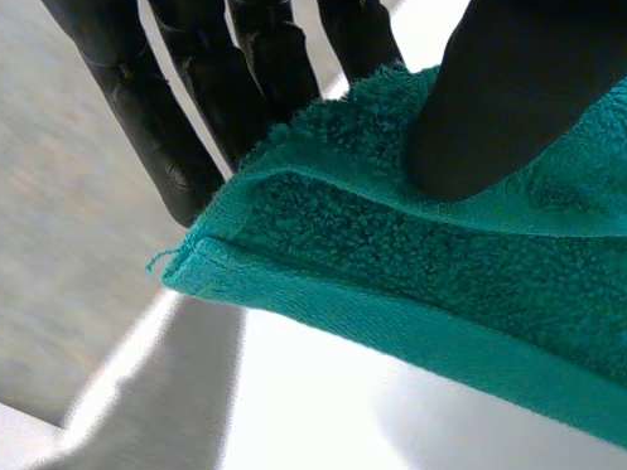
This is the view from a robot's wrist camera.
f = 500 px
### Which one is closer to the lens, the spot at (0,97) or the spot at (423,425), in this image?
The spot at (423,425).

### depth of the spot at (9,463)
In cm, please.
55.8 centimetres.

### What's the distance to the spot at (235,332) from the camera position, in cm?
45.5 centimetres.

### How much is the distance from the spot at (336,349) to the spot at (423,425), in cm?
10.0 centimetres.

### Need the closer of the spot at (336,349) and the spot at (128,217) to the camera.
The spot at (336,349).

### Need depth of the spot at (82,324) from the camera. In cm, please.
66.5 centimetres.

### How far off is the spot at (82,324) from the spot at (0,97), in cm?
29.7 centimetres.

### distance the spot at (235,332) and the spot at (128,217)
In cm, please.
28.4 centimetres.

